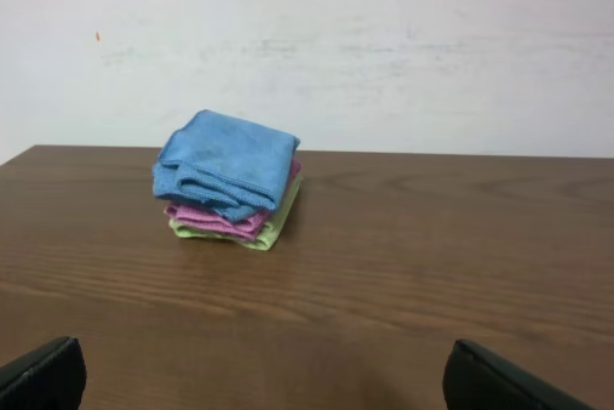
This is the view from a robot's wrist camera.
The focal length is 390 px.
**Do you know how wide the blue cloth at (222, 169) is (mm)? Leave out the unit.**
127

